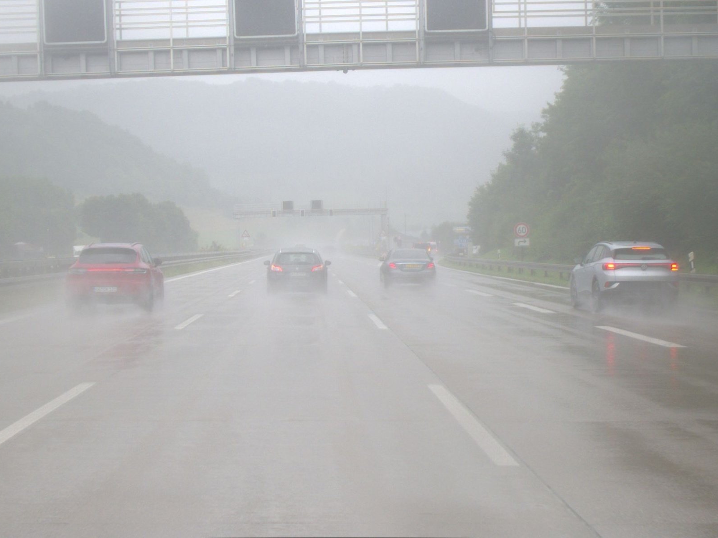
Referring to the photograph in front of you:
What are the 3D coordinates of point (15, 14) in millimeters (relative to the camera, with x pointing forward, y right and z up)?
(33246, -7475, 5499)

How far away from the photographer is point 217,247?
3381 cm

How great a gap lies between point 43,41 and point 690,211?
27527 millimetres

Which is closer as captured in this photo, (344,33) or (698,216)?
(344,33)

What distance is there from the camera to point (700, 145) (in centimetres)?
5418

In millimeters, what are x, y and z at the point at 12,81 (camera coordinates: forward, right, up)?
(33557, -7587, 4079)

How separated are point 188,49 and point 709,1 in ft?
38.5

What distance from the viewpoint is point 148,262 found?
3365cm

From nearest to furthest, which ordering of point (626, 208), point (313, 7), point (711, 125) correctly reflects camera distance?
1. point (313, 7)
2. point (711, 125)
3. point (626, 208)

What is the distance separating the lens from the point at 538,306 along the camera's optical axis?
76039mm

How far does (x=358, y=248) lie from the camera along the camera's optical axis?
111 feet

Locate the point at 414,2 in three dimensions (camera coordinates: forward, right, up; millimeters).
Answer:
(33603, 1219, 5795)

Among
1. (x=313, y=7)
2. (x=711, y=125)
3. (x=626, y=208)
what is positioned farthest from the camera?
(x=626, y=208)

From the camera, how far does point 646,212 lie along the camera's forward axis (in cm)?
6280

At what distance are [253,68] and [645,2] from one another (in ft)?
28.6

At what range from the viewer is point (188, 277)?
3380cm

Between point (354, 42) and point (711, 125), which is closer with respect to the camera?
point (354, 42)

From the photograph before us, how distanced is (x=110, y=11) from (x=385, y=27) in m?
5.97

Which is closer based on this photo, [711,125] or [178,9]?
[178,9]

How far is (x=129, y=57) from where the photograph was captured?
3360 cm

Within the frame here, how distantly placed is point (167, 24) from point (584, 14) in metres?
9.08

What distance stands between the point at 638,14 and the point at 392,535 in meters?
28.1

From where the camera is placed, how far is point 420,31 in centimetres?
3349
